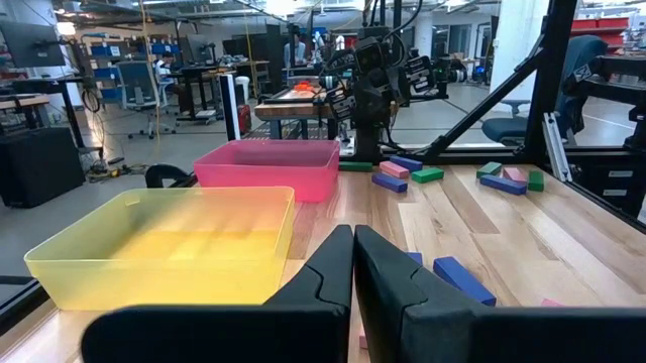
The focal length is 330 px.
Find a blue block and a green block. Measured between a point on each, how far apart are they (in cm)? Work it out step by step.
Blue block: at (449, 270), depth ≈ 36.0 cm
Green block: at (429, 174), depth ≈ 64.1 cm
Offset in the image plane ≈ 13.2 cm
Depth offset = 64.1 − 36.0 = 28.1 cm
Total distance = √(offset in the image plane² + depth offset²) = √(13.2² + 28.1²) = 31.0 cm
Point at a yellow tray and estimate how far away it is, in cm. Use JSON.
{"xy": [176, 246], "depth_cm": 45.5}
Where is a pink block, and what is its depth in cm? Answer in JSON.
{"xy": [389, 166], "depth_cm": 69.1}
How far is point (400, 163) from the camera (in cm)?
70.8
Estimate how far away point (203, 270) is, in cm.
31.2
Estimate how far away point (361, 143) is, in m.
0.737
